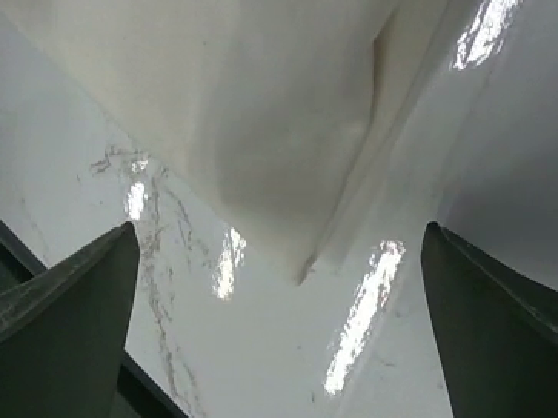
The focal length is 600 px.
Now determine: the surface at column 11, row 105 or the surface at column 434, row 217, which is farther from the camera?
The surface at column 11, row 105.
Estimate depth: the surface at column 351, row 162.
~16.2 centimetres.
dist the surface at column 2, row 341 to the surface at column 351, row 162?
~10.2 centimetres.
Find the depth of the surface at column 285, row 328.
~20.9 centimetres.
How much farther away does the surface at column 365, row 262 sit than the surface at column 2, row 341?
~9.0 centimetres.
